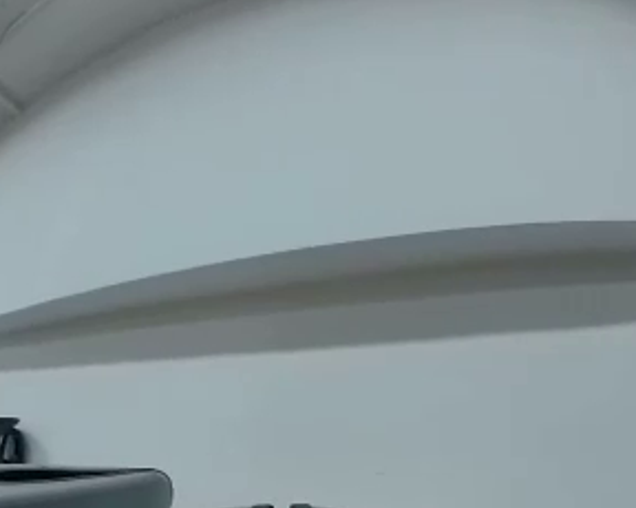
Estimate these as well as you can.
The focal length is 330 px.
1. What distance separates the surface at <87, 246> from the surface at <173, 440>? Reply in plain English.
The distance separating the surface at <87, 246> and the surface at <173, 440> is roughly 0.609 m.
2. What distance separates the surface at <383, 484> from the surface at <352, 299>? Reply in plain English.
The distance separating the surface at <383, 484> and the surface at <352, 299> is roughly 0.413 m.
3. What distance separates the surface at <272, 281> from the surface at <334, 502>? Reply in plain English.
The distance separating the surface at <272, 281> and the surface at <334, 502> is roughly 0.514 m.
